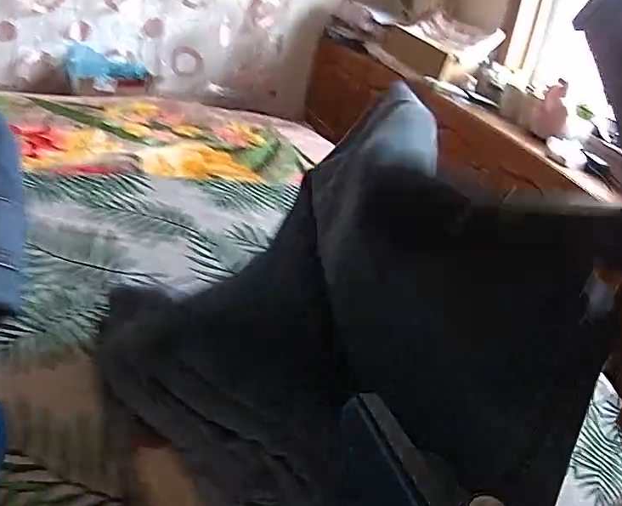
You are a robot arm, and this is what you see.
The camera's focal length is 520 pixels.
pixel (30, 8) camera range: 1.60 m.
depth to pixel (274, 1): 2.06 m.
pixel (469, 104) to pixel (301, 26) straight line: 0.87 m.
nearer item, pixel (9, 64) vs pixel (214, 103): Pixel (9, 64).
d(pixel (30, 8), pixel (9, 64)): 0.23 m.
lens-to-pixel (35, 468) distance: 0.22 m.
